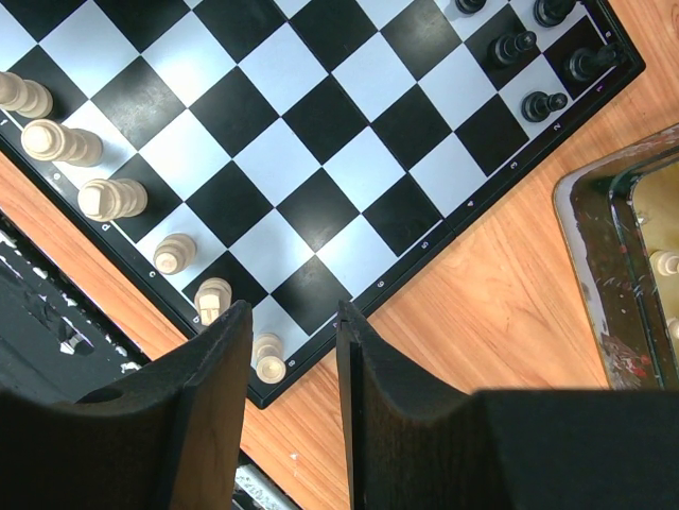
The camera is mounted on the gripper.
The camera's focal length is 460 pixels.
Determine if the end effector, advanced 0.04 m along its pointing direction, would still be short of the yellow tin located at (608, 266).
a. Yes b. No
a
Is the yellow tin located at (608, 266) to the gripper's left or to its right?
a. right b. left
a
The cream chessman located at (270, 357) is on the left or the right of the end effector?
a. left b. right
a
